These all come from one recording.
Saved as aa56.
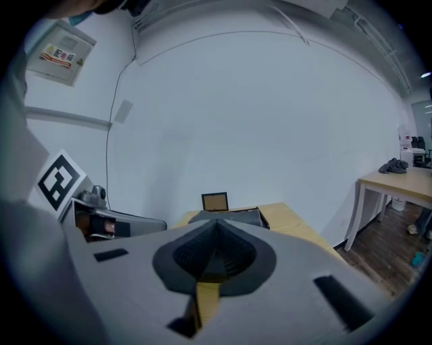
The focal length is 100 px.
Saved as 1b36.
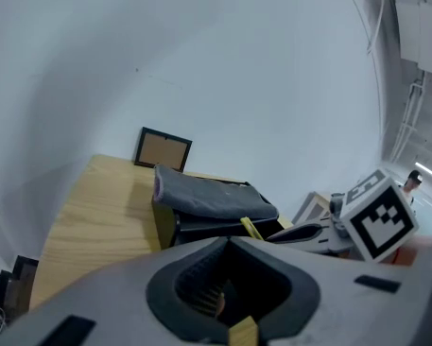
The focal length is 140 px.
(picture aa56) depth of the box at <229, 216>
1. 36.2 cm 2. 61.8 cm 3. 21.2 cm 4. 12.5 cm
1
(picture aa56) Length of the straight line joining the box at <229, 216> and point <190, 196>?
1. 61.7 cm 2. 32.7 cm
2
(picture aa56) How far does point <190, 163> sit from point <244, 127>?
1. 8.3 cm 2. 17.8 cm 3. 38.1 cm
3
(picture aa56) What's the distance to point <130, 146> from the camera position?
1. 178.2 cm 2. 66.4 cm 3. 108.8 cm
2
